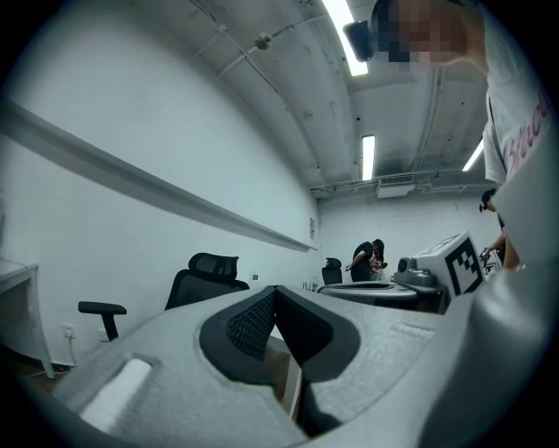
Is pixel column 226, row 201 less than 2.8 m from the camera? Yes or no? yes
Depth to the chair located at column 203, row 278, please. Roughly is fine. 0.73 m
From where this photo was taken, how far away is pixel column 360, row 184? Roughly is fine. 3.39 m
Who's farther from the camera here, pixel column 340, row 237 or pixel column 234, row 152? pixel column 340, row 237
Let me know the depth of pixel column 290, row 304. Roughly is fine. 0.08 m
Is pixel column 238, row 308 nearer to the point the photo was taken from than pixel column 208, row 201? Yes or no? yes
